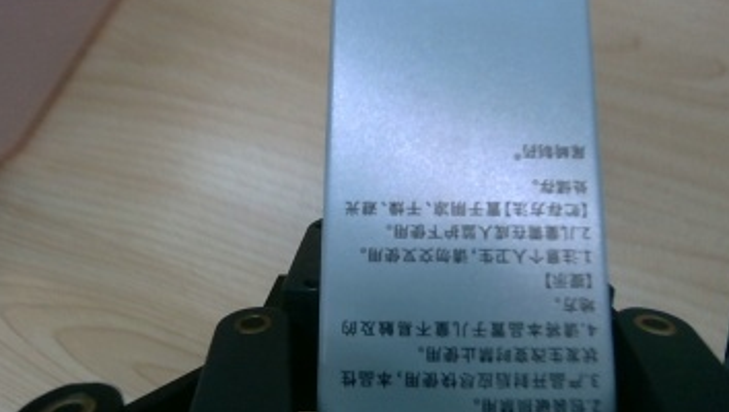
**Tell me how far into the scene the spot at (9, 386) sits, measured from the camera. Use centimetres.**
Looks like 19.0 cm.

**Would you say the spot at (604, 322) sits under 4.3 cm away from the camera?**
No.

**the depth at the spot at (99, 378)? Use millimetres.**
The depth is 188 mm.

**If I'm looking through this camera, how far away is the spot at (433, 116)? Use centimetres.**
I'd estimate 7.4 cm.

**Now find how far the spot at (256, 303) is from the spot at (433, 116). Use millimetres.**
Just about 144 mm.

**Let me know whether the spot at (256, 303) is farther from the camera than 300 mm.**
No.

